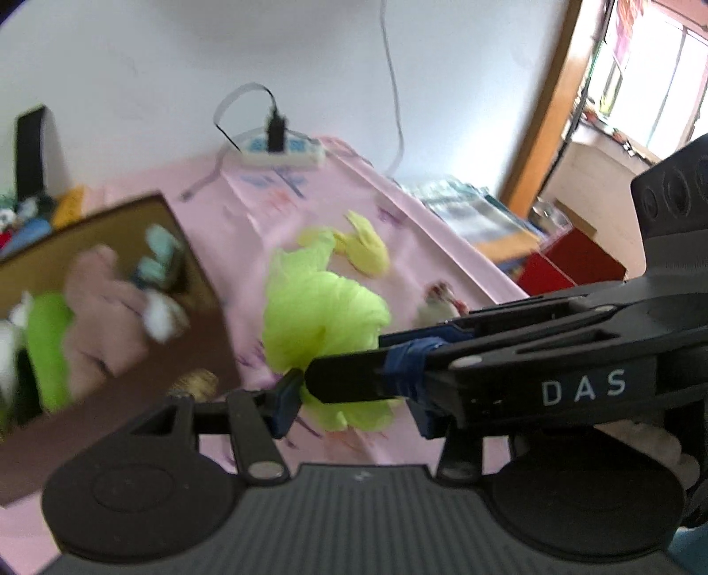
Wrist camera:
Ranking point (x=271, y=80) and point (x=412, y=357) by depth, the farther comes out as point (x=271, y=80).
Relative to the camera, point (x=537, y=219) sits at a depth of 179.3cm.
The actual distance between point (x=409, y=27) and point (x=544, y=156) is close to 105.8cm.
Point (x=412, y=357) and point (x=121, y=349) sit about 22.5cm from each other.
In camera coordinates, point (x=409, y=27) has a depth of 62.2cm.
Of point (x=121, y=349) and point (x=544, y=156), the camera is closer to point (x=121, y=349).
